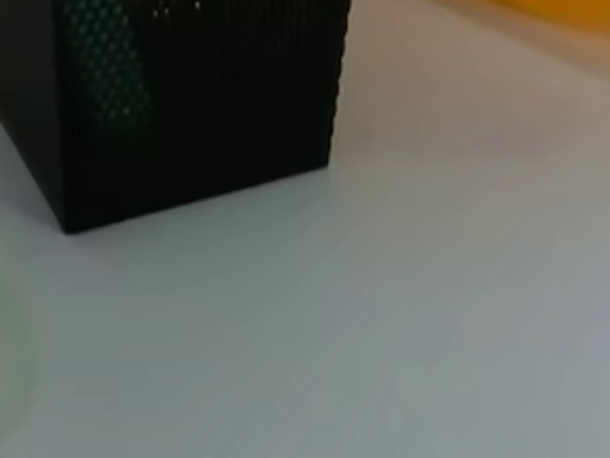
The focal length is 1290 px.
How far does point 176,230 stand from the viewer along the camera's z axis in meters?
0.298

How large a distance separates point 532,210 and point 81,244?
0.352 feet

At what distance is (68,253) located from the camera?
0.945ft

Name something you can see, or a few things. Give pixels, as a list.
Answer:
- mesh holder [162, 11]

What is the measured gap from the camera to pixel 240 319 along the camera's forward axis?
0.277m

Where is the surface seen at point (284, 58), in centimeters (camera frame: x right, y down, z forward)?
(-0.5, -3.8, 29.2)

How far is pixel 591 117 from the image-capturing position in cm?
34.5

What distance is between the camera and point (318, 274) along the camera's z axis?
29.1cm

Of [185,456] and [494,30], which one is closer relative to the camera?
[185,456]

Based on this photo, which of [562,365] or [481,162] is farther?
[481,162]

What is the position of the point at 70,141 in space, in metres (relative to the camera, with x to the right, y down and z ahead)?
(-0.050, -0.019, 0.276)

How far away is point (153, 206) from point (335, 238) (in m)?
0.043

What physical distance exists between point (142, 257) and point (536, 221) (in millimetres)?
93

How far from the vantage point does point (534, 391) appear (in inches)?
10.64

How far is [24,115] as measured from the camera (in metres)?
0.297

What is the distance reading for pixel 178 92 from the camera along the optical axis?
0.283 metres

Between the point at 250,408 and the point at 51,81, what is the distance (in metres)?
0.079

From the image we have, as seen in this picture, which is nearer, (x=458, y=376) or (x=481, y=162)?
(x=458, y=376)
